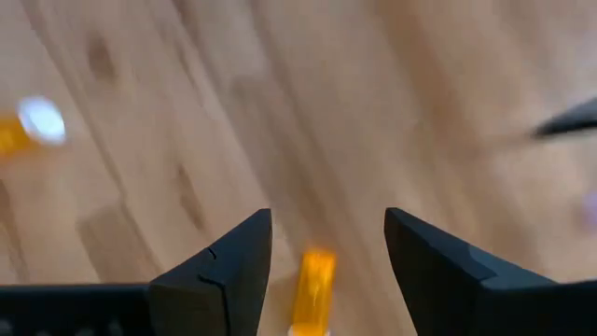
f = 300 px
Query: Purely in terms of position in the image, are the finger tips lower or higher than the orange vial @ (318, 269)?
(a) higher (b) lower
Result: a
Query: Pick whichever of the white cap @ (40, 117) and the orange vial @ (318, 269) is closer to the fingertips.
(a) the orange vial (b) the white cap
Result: a
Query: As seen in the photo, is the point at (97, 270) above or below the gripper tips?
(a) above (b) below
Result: b
